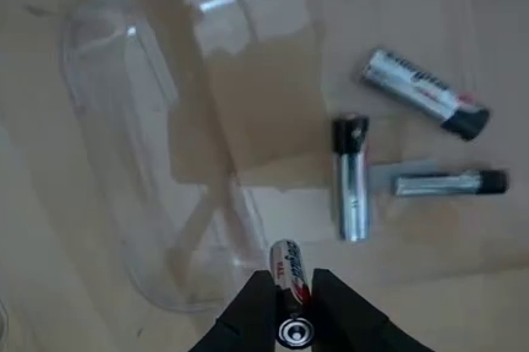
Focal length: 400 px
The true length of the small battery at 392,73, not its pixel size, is 4.8 centimeters.
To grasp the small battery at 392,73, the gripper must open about 1.2 centimeters.
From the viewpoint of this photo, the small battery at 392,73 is 13.7 centimeters away.
